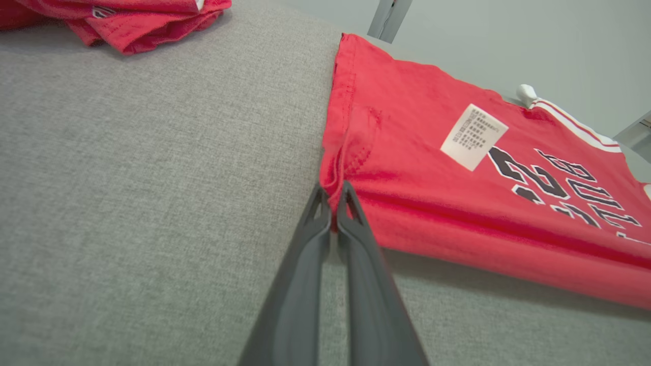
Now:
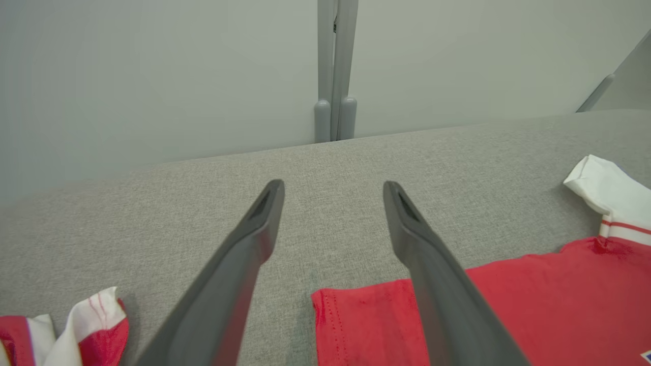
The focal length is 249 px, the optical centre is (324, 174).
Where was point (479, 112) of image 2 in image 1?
hidden
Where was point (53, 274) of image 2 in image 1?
out of view
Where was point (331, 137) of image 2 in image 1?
hidden
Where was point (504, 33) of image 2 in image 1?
[529, 52]
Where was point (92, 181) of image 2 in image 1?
out of view
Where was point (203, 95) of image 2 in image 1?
out of view
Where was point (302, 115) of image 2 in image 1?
hidden
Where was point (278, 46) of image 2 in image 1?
out of view
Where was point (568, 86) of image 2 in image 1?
hidden
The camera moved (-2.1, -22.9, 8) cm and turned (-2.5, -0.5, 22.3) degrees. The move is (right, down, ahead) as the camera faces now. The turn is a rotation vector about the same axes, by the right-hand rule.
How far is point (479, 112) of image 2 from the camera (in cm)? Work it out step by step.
Same point in image 1: hidden, so can't triangulate
Estimated depth ≈ 75.0 cm
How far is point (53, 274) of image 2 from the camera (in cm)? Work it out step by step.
Same point in image 1: out of view, so can't triangulate
Estimated depth ≈ 19.1 cm
